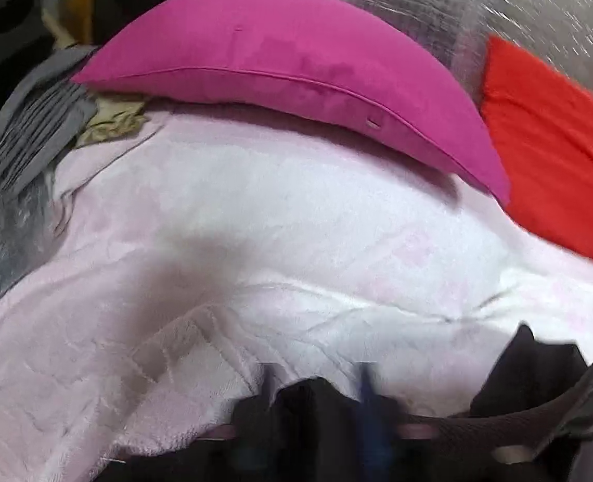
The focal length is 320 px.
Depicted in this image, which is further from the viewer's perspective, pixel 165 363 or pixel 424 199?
pixel 424 199

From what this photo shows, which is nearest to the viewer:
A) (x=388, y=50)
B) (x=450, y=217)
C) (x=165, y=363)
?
(x=165, y=363)

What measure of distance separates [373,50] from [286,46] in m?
0.07

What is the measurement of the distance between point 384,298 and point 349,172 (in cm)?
10.8

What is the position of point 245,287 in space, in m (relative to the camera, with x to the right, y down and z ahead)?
(-0.041, 0.036, 0.251)

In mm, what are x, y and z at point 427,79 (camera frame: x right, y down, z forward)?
(100, -132, 216)

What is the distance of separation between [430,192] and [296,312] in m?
0.16

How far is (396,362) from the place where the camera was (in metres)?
0.21

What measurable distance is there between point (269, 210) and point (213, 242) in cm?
5.6

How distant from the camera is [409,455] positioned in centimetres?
6.9

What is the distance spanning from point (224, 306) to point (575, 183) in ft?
1.85

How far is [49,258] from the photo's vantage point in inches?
9.77

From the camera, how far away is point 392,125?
211mm

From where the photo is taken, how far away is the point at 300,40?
202 millimetres

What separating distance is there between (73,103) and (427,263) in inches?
14.45

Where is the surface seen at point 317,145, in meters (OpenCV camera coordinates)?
(0.017, -0.083, 0.268)

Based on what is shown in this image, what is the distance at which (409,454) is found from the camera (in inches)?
2.71

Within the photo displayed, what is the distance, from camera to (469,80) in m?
0.49

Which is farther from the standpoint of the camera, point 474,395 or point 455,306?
point 455,306

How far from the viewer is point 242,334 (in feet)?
0.69

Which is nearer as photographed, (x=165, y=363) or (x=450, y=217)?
(x=165, y=363)

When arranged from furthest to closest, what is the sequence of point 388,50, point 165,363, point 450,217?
1. point 450,217
2. point 388,50
3. point 165,363

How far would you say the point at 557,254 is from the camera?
332mm
